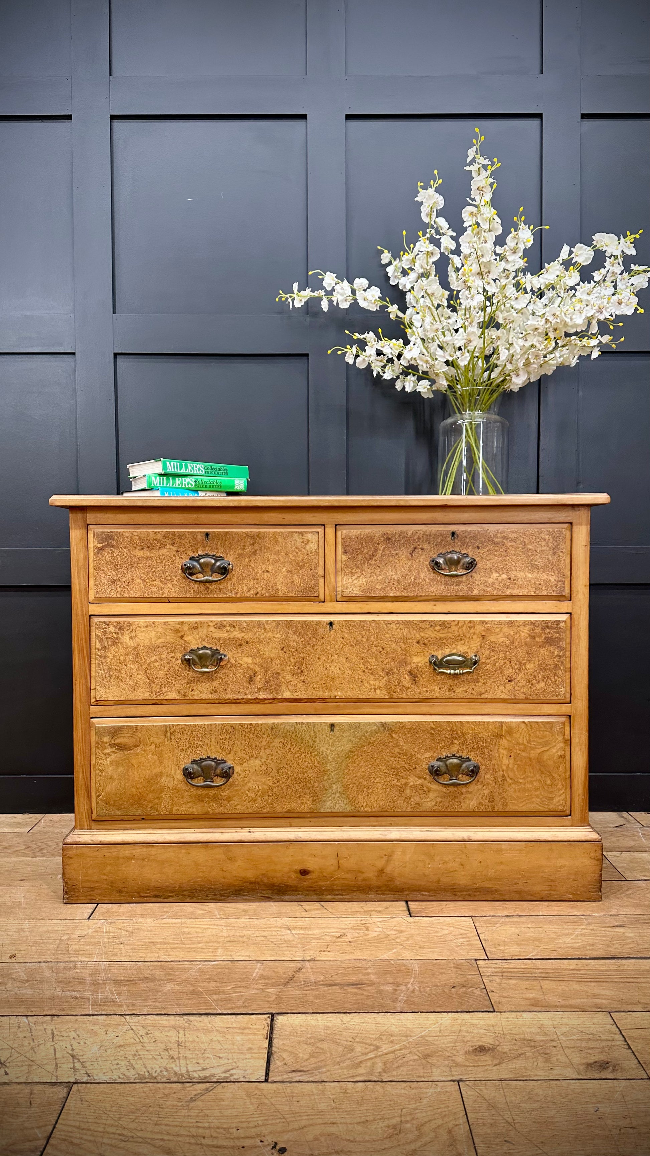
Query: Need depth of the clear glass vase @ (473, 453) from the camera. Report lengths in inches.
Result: 64.0 inches
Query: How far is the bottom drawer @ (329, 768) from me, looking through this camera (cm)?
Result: 147.4 centimeters
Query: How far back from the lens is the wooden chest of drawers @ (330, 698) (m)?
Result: 1.476 meters
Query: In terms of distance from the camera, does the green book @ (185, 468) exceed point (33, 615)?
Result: No
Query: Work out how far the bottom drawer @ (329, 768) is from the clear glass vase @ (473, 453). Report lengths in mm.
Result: 705 millimeters
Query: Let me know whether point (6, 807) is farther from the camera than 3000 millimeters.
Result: No
